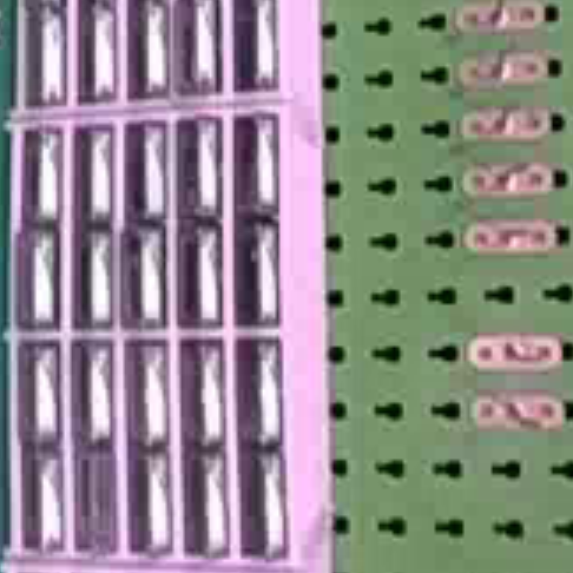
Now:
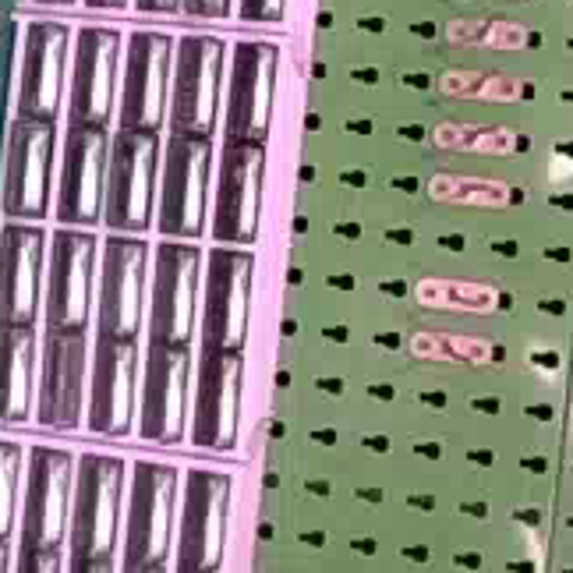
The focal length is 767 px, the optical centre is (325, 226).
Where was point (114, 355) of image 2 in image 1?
[147, 467]
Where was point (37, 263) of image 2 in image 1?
[56, 377]
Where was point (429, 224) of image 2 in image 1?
[473, 279]
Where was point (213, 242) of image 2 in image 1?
[236, 330]
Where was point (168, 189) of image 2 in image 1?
[181, 280]
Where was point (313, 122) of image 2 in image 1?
[333, 189]
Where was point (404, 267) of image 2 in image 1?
[453, 329]
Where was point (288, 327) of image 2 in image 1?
[337, 410]
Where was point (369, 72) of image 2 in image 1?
[385, 129]
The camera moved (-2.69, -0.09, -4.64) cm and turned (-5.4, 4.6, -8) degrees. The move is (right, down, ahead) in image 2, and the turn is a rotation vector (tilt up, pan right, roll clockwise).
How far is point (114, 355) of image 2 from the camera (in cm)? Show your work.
Same point in image 1: (147, 467)
Lens distortion: small
Without the rotation = (147, 467) rotated by (5.4, -4.6, 8) degrees = (59, 363)
Disparity in x = 59 - 114 = -55 px
Pixels from centre = 59 - 325 = -266 px
Depth = (focal length × move right - pixels from centre × move ahead) / disparity = (767 × (-2.69) - (-266) × (-4.64)) / (-55) = (-2063.23 - 1234.24) / (-55) = -3297.47 / (-55) = 60.0 cm
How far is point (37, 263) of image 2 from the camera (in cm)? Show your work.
Same point in image 1: (56, 377)
Lens distortion: small
Without the rotation = (56, 377) rotated by (5.4, -4.6, 8) degrees = (-25, 263)
Disparity in x = -25 - 37 = -62 px
Pixels from centre = -25 - 325 = -350 px
Depth = (focal length × move right - pixels from centre × move ahead) / disparity = (767 × (-2.69) - (-350) × (-4.64)) / (-62) = (-2063.23 - 1624) / (-62) = -3687.23 / (-62) = 59.5 cm
